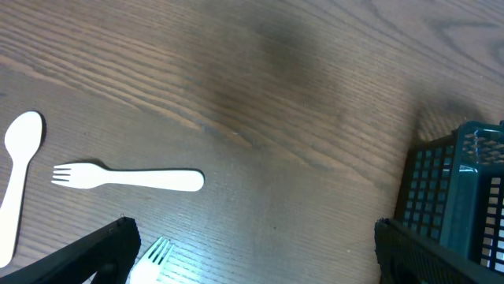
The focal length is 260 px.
Is the spoon right of the gripper or left of it?
=> Left.
How far ahead of the fingertips, along the approach axis, is the basket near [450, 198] in mm? No need to be exact.
=> Roughly 123 millimeters.
how far forward must the claw go to be level with the fork near [83, 176]
(in mm) No need to be exact.
=> Roughly 159 millimeters.
Determine whether the fork near [83, 176] is positioned to the right of the gripper in the frame. Yes or no?
=> No.
